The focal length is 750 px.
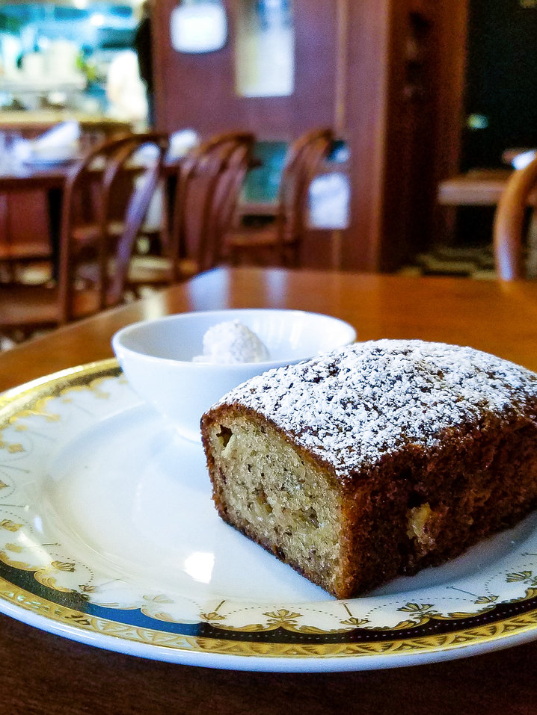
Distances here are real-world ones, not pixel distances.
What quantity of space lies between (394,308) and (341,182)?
11.5 feet

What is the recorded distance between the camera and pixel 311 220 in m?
4.48

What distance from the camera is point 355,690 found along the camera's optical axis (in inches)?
13.7

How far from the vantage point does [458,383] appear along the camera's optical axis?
0.49 m

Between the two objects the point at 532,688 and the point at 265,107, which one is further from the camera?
the point at 265,107

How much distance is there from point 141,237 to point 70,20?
11.3ft

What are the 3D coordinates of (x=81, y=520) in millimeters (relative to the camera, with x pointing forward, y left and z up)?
(483, 120, -105)

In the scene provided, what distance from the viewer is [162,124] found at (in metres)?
4.61

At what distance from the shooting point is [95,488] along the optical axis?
1.73 feet

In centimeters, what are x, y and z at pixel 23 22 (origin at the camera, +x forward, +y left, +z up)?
(674, 227, 311)

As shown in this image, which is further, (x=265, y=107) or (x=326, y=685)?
(x=265, y=107)

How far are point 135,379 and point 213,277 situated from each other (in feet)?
2.21

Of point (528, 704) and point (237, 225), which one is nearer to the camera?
point (528, 704)

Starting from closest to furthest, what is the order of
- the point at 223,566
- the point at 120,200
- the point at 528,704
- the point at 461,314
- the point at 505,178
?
the point at 528,704 < the point at 223,566 < the point at 461,314 < the point at 505,178 < the point at 120,200

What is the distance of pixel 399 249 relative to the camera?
5.00 m

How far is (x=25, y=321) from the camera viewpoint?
1981 millimetres

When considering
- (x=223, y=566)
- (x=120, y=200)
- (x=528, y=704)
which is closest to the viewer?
(x=528, y=704)

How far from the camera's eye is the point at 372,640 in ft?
1.09

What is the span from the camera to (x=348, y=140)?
14.0 ft

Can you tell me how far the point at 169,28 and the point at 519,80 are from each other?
10.4 feet

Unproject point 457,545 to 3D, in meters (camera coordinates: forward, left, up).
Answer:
(0.44, -0.11, -0.11)

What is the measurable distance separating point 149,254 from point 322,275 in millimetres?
3402

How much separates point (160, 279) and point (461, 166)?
4.36 meters
